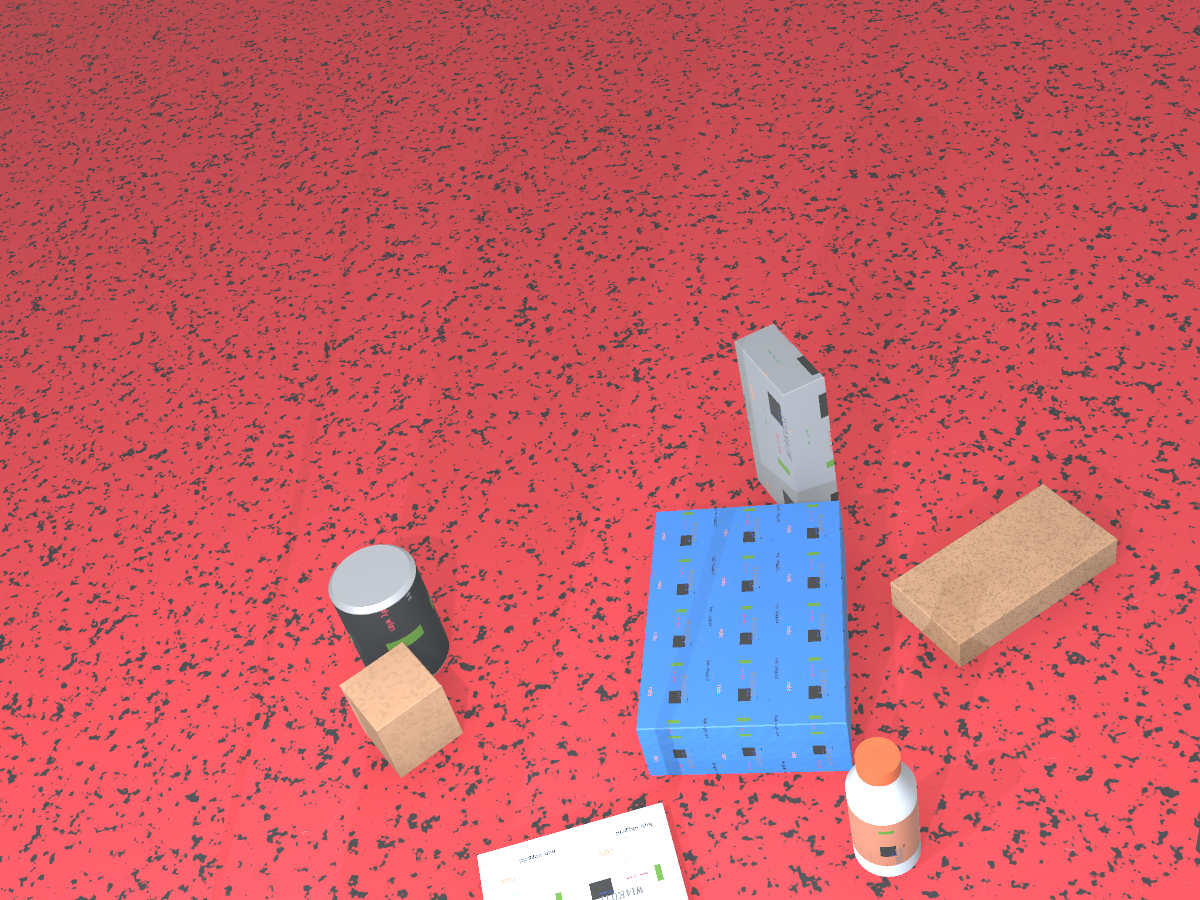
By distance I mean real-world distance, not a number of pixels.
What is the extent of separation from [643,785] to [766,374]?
13.35 inches

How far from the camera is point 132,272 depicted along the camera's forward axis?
1.757 metres

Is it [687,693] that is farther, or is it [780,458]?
[780,458]

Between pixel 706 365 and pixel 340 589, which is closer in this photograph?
pixel 340 589

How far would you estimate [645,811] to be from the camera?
1058mm

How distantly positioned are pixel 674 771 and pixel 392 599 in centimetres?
26.1

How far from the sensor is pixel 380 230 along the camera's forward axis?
1714mm

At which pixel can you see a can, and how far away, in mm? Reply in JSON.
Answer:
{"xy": [387, 606], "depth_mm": 1128}

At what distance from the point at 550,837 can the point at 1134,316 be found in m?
0.749

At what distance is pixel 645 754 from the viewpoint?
3.519 ft

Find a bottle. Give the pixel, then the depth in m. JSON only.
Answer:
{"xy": [883, 809], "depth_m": 0.940}

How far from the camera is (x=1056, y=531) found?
1.146m

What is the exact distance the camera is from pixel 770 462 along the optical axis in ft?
4.046

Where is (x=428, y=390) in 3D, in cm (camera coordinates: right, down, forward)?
(-17.9, -6.2, 148.0)

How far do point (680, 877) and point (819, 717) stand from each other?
15.2 centimetres

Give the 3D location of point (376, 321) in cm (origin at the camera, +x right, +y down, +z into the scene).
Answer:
(-25.0, -14.4, 158.4)

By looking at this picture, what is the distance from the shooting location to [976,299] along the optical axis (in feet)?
4.635

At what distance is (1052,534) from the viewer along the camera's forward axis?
3.757 ft

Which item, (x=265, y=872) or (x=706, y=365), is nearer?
(x=265, y=872)
